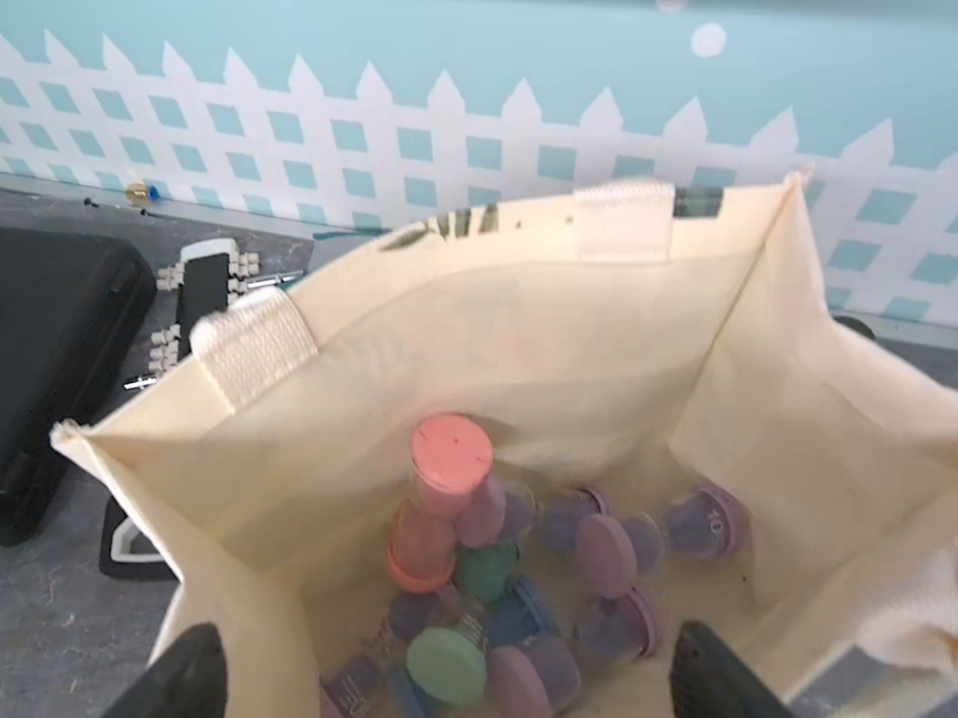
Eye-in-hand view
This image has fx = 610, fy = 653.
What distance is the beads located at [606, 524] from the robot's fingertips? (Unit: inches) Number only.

not in view

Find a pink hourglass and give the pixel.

[438, 503]

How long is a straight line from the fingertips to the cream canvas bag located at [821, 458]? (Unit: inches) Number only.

9

